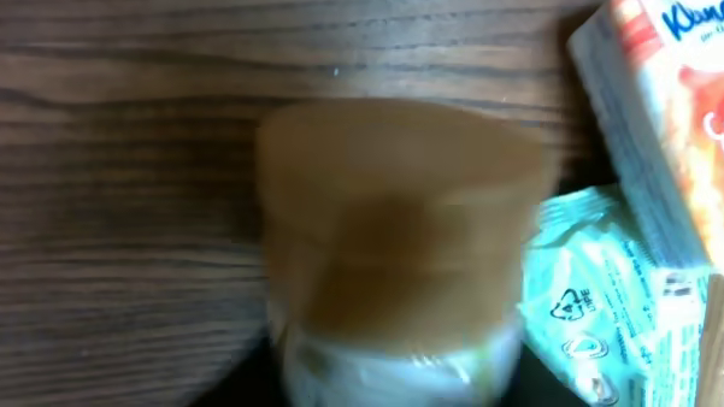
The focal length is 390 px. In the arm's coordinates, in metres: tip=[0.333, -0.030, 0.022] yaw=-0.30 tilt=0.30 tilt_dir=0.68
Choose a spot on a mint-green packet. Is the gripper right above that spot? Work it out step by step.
Mint-green packet: at (611, 308)
Going straight down, the gripper lands at: (366, 276)
Error right in the image ≈ 0.067 m
Error up in the image ≈ -0.002 m
Image right, in the arm's axes = (cos(yaw), sin(yaw)) = (cos(-0.30), sin(-0.30)) = (0.955, -0.296)
Image up, in the arm's axes = (-sin(yaw), cos(yaw)) = (0.296, 0.955)
Move = error right × image right + error up × image up = 0.067 × (0.955, -0.296) + (-0.002) × (0.296, 0.955) = (0.063, -0.022) m
Goal = tip + move = (0.333, -0.030) + (0.063, -0.022) = (0.396, -0.052) m
Distance to move = √(0.063² + (-0.022)²) = 0.067 m
Lined up (within 0.02 m)? 0.067 ≥ 0.02, so no
